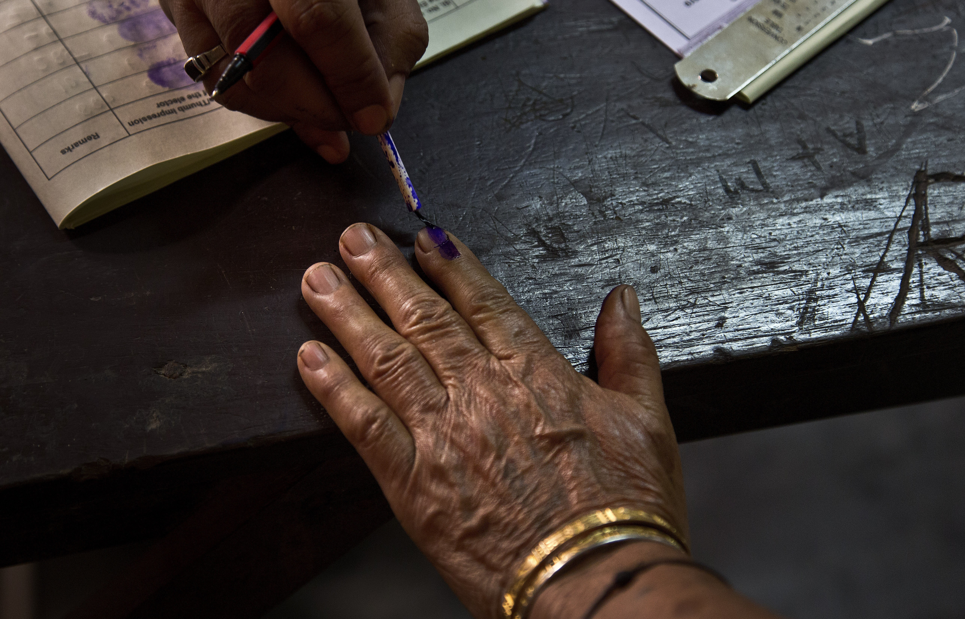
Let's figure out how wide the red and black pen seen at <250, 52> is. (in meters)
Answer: approx. 0.010 metres
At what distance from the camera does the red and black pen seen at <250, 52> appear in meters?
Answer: approx. 0.325 metres
